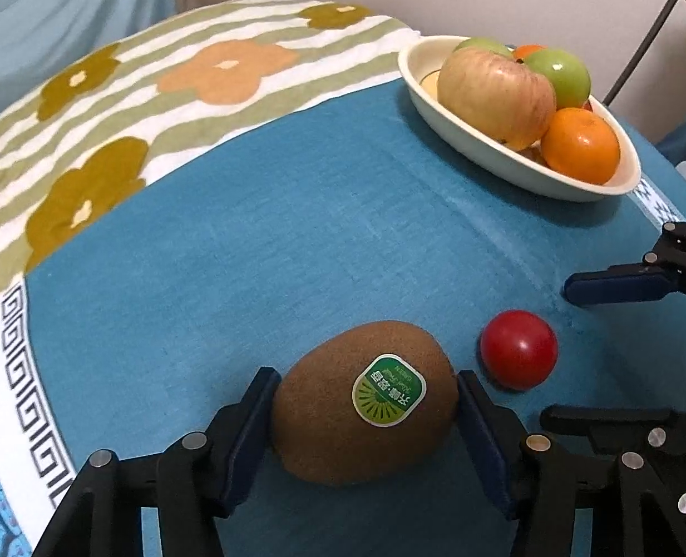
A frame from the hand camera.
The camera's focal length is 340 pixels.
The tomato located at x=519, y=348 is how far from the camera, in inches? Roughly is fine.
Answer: 4 inches
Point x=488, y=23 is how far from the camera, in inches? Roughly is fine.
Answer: 26 inches
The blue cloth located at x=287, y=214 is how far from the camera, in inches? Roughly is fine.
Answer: 7 inches
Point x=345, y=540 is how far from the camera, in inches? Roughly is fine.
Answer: 4 inches
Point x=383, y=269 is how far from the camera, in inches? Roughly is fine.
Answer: 6 inches
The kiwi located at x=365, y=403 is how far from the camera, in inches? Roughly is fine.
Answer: 3 inches
